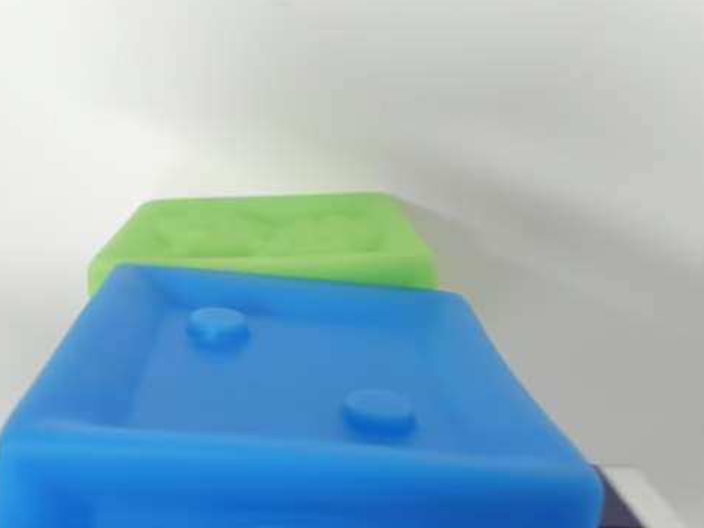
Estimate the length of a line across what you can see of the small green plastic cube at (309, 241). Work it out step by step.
Actual span: about 5.3 cm
Endpoints: (107, 245), (423, 240)
Span in the image = sqrt((423 - 107)^2 + (245 - 240)^2) = 316 px
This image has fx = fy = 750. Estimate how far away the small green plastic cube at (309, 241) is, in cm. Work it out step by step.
Distance from the camera = focal length * actual span / span in the image = 750 * 5.3 / 316 = 12.6 cm
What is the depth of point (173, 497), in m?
0.070
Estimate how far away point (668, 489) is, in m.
0.182
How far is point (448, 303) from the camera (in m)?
0.110
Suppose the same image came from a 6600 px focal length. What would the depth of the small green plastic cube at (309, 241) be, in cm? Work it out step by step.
Distance from the camera = focal length * actual span / span in the image = 6600 * 5.3 / 316 = 110.7 cm
